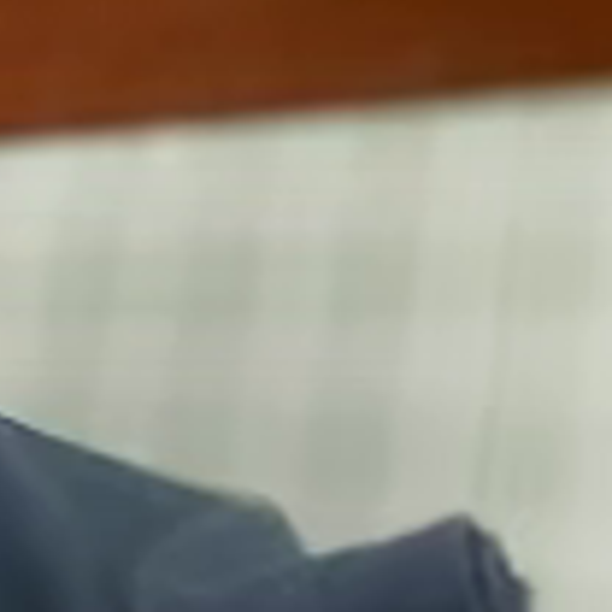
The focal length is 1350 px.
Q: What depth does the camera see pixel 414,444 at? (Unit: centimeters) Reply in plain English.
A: Pixel 414,444 has a depth from the camera of 57.8 cm.
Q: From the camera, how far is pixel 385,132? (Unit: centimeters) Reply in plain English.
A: Relative to the camera, pixel 385,132 sits at a depth of 63.2 cm.
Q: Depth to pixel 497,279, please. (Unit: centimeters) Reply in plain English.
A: In this image, the depth of pixel 497,279 is roughly 58.5 cm.
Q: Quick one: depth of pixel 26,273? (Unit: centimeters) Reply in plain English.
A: In this image, the depth of pixel 26,273 is roughly 68.5 cm.
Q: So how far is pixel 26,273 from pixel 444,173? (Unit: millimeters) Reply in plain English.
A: The estimated distance from pixel 444,173 to pixel 26,273 is 221 mm.
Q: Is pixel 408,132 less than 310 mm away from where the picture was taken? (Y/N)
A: N
